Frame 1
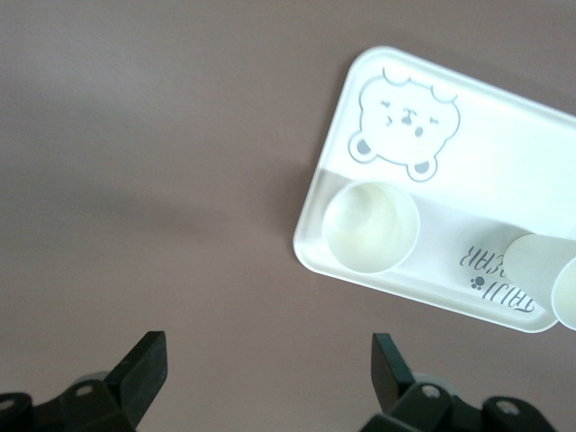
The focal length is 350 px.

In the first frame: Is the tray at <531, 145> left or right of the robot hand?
right
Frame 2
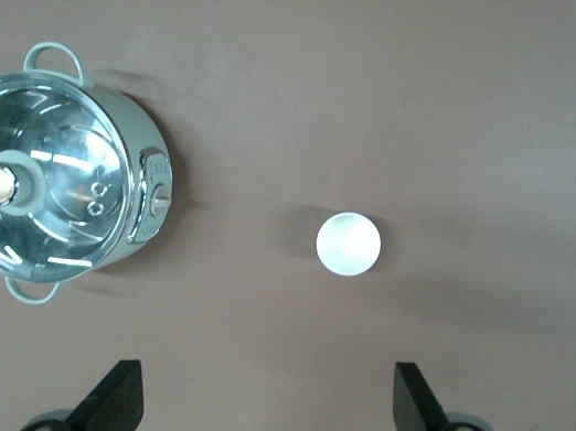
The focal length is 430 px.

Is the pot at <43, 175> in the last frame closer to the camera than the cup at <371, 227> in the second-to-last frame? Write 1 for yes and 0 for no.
0
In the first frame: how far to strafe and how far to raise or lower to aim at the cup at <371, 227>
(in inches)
right by 3.6 in, up by 1.5 in
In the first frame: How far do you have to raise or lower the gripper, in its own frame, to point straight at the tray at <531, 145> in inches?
up by 4.7 in
